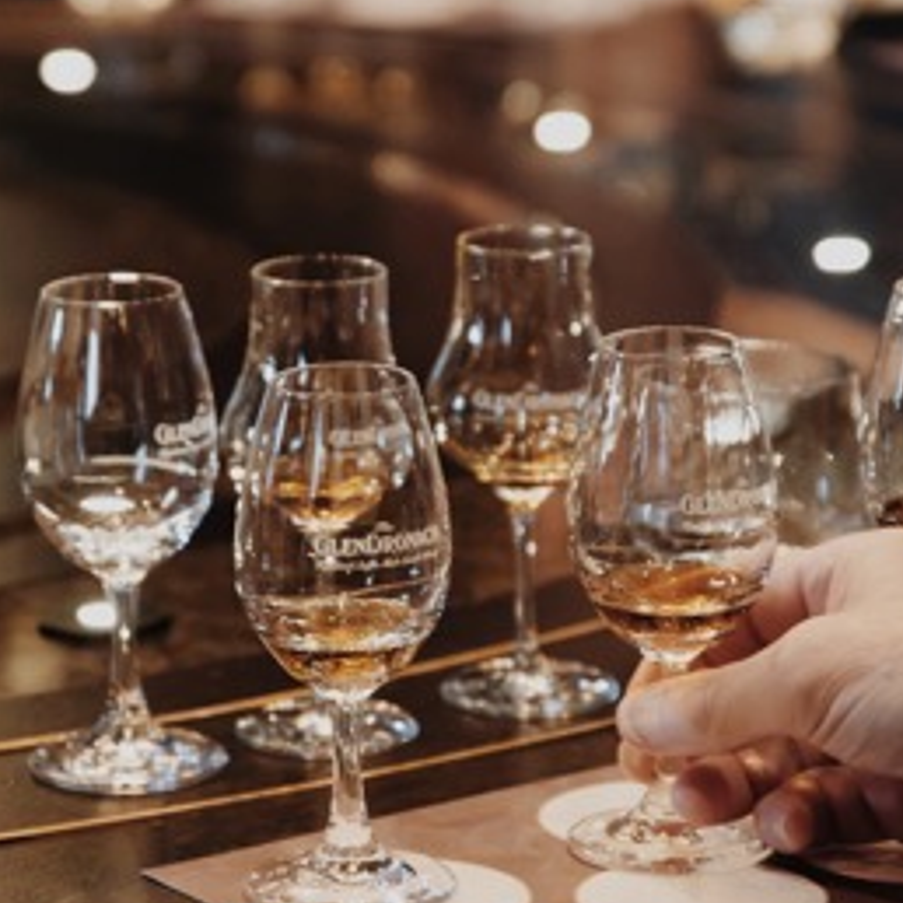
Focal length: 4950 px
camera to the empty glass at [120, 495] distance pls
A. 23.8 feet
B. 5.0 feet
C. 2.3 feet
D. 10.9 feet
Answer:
B
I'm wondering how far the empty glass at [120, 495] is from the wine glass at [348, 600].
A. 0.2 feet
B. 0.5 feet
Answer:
B
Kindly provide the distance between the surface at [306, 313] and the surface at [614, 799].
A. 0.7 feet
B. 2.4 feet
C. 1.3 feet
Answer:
A
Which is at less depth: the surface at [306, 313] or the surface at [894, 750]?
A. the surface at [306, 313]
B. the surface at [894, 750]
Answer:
B
